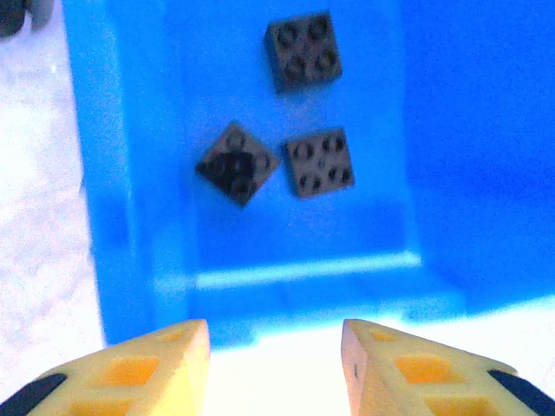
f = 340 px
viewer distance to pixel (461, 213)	0.159 m
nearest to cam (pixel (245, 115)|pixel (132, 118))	pixel (132, 118)
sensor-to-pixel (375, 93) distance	0.197 m
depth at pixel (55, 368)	0.065 m
